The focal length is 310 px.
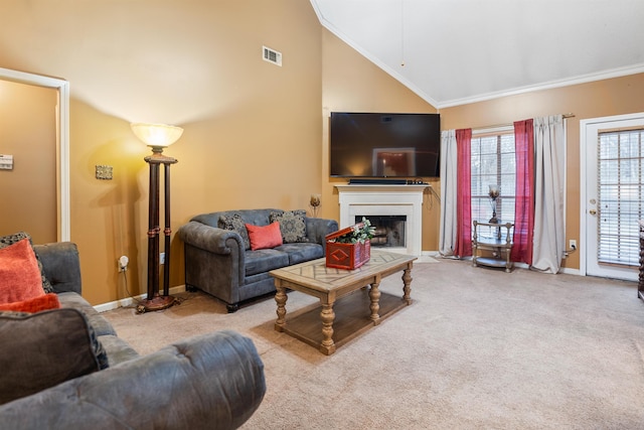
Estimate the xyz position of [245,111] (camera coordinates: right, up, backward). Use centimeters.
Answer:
(-99, 133, -393)

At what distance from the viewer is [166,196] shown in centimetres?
299

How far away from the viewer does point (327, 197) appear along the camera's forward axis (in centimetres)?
497

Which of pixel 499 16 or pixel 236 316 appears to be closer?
pixel 236 316

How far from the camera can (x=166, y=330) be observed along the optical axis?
8.05ft

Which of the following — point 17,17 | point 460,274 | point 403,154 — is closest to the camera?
point 17,17

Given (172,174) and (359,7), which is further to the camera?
(359,7)

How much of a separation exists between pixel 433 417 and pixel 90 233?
3.07m

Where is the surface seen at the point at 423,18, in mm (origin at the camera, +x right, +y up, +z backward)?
(1350, 2619, -4078)

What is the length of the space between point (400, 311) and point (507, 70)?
12.3ft

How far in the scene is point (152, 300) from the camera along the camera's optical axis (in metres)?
2.88

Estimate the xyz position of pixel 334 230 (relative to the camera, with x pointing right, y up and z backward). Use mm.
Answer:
(157, -189, -3816)

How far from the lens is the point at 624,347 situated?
218 cm

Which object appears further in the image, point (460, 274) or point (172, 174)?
point (460, 274)

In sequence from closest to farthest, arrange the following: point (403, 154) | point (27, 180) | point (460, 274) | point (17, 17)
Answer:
point (17, 17) → point (27, 180) → point (460, 274) → point (403, 154)

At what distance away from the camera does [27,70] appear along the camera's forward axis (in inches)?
95.6

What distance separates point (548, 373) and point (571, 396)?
22cm

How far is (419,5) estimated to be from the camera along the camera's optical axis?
392 cm

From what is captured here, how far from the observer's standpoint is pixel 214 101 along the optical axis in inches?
142

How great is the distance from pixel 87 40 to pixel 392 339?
11.8 ft

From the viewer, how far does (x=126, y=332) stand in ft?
7.91

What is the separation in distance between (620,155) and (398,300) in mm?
3461

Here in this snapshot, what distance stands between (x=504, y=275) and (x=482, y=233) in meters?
0.95
